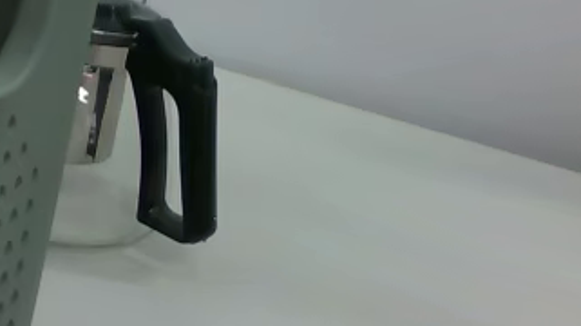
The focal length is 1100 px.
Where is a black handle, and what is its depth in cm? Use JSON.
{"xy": [161, 62], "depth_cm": 52.7}
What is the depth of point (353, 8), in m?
0.929
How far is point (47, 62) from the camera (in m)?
0.294
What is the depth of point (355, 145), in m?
0.835
